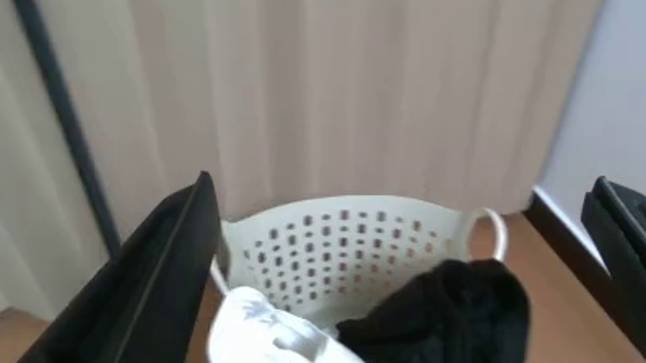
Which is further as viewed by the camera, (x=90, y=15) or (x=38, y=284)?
(x=38, y=284)

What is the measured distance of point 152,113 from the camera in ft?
3.243

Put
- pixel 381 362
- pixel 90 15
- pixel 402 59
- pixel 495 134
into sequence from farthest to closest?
pixel 495 134 > pixel 402 59 > pixel 90 15 > pixel 381 362

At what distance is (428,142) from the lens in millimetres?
1188

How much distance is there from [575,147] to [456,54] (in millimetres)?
406

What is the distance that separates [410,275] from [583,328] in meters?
0.449

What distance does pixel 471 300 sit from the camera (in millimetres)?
694

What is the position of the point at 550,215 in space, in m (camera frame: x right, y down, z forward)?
(0.597, 0.089, 1.339)

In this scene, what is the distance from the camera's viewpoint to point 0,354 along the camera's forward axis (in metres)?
1.087

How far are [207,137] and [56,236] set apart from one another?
1.206 feet

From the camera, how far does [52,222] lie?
3.455 feet

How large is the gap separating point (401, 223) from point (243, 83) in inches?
15.20

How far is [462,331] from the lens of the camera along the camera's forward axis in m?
0.665

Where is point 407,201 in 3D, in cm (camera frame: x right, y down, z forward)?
(15.8, 3.7, 97.1)

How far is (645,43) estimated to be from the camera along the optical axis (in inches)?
38.95

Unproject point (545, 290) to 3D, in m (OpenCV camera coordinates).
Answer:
(0.541, 0.264, 1.228)

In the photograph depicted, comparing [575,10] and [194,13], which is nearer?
[194,13]

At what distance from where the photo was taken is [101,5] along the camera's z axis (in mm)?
858

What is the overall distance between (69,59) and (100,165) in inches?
7.48

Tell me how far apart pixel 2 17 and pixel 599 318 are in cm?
127.7

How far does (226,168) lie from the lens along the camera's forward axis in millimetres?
1053

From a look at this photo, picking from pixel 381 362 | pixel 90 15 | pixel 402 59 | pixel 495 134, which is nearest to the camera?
pixel 381 362
